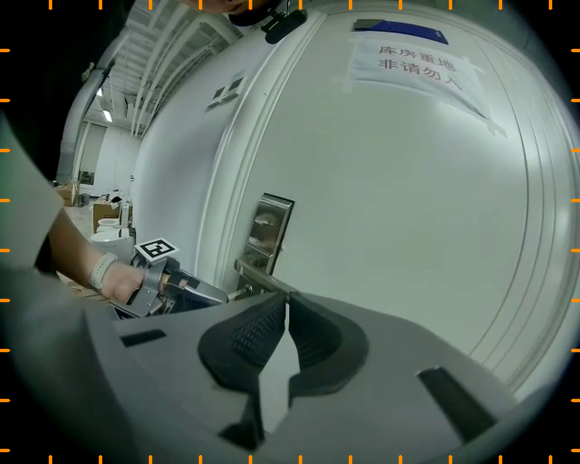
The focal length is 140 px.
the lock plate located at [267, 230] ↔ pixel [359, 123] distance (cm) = 26.1
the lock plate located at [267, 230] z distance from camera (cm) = 25.5
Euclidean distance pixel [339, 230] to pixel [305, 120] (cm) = 22.9
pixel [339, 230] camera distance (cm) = 20.9
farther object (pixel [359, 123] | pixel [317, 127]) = pixel [317, 127]
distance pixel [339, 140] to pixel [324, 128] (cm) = 4.0
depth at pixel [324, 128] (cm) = 22.0
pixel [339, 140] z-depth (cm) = 21.0
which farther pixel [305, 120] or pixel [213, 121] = pixel [213, 121]
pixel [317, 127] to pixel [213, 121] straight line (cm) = 43.2
